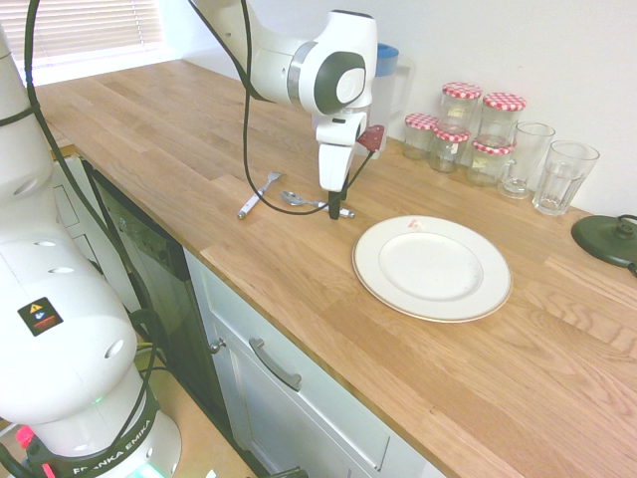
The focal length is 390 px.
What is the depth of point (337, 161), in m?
0.623
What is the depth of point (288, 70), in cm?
53.5
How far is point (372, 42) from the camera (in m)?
0.579
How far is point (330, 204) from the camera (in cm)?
72.7
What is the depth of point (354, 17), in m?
0.548
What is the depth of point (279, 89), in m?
0.556
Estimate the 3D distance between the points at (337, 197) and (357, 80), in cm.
21.7
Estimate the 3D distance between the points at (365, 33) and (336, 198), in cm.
27.0
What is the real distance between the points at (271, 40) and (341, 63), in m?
0.115
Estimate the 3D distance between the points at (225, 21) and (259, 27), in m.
0.076
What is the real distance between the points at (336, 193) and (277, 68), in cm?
24.1
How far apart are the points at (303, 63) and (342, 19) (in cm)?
9.4
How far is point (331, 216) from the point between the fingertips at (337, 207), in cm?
4.9
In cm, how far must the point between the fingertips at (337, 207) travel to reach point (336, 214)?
5.2
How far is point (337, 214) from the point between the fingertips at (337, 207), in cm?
5.3
